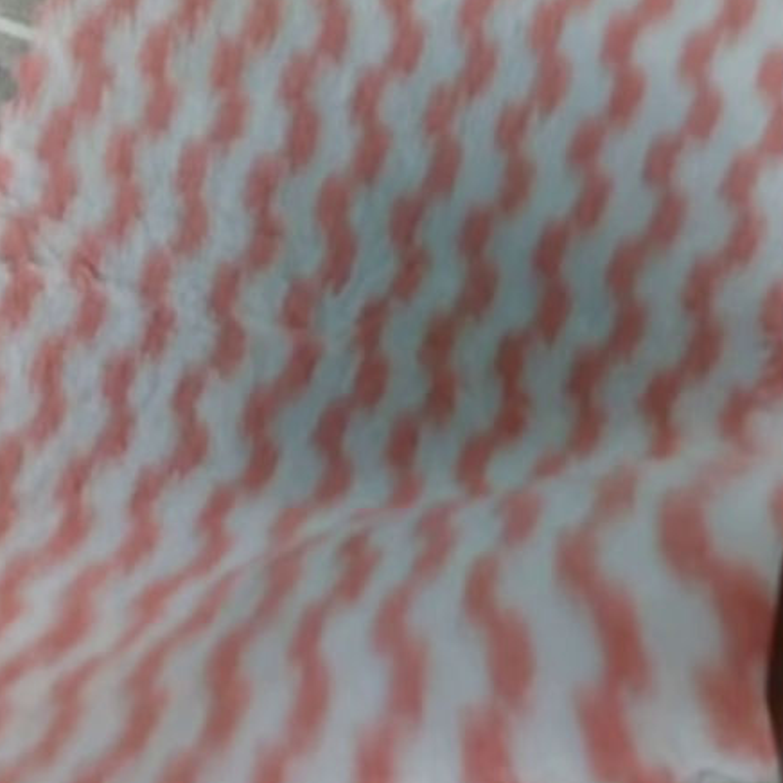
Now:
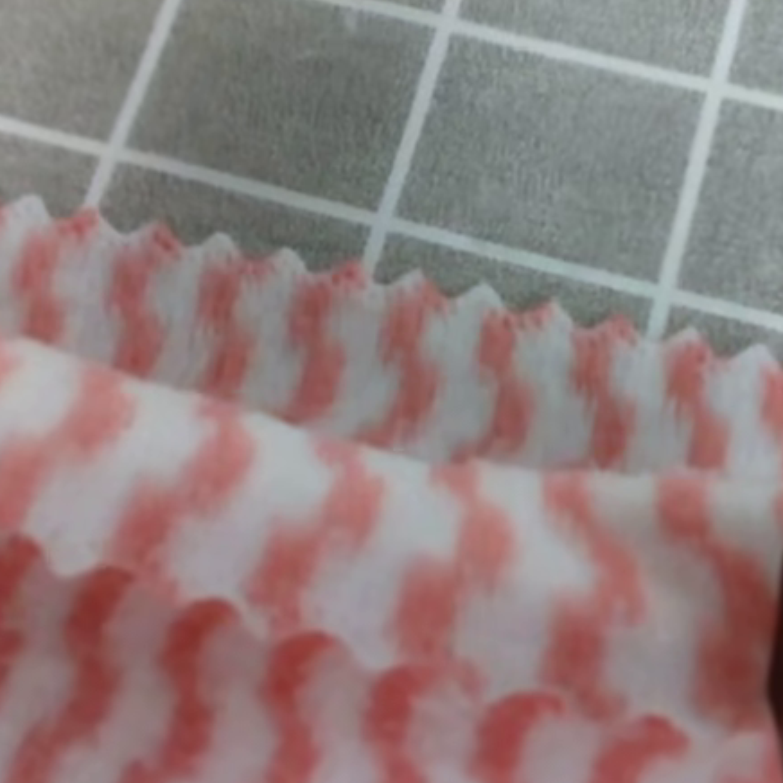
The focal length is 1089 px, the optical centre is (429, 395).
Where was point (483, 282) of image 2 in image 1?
out of view
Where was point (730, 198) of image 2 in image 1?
out of view
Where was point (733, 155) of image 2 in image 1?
out of view
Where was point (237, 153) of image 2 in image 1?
out of view
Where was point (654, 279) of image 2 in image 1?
out of view
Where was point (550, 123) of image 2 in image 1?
out of view
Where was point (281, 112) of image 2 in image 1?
out of view
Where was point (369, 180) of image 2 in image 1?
out of view
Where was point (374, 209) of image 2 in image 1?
out of view
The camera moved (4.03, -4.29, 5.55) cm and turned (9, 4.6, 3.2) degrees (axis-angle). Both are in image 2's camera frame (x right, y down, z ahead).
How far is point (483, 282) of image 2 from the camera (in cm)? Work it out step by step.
In image 1: out of view, so can't triangulate
Depth ≈ 16.6 cm
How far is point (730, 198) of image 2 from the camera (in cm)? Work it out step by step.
In image 1: out of view, so can't triangulate
Depth ≈ 16.8 cm
